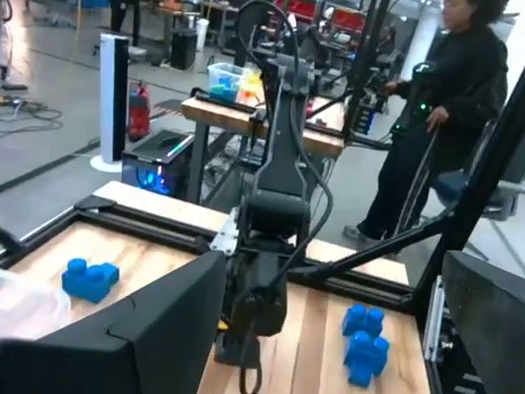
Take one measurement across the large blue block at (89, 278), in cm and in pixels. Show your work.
Actual size ≈ 5.3 cm
Edge pixels: (83, 298), (93, 266)
Apparent size = sqrt((93 - 83)^2 + (298 - 266)^2) = 34 px
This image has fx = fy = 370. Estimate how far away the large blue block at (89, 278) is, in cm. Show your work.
Depth = focal length * actual size / apparent size = 370 * 5.3 / 34 = 57.7 cm
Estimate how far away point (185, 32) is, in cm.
513.4
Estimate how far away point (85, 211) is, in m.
0.765
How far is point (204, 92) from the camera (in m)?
1.878
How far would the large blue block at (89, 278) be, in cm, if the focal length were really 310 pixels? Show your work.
Depth = focal length * actual size / apparent size = 310 * 5.3 / 34 = 48.3 cm
